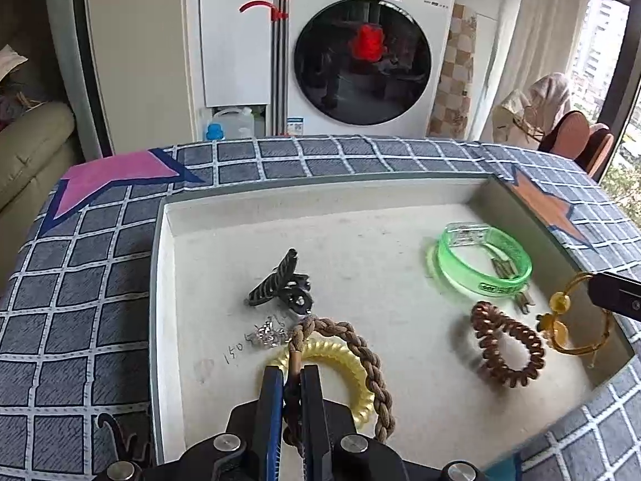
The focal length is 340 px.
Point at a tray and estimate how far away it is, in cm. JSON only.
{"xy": [361, 235], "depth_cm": 25.0}
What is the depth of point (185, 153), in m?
0.328
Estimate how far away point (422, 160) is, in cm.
34.8
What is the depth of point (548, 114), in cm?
71.4
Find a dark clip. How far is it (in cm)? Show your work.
Position in the image: (287, 285)
Endpoints: (270, 275), (309, 312)
Size in pixels = sqrt((309 - 270)^2 + (312 - 275)^2) = 54 px
Physical size ≈ 3.1 cm
Depth = focal length * physical size / size in pixels = 340 * 3.1 / 54 = 19.5 cm
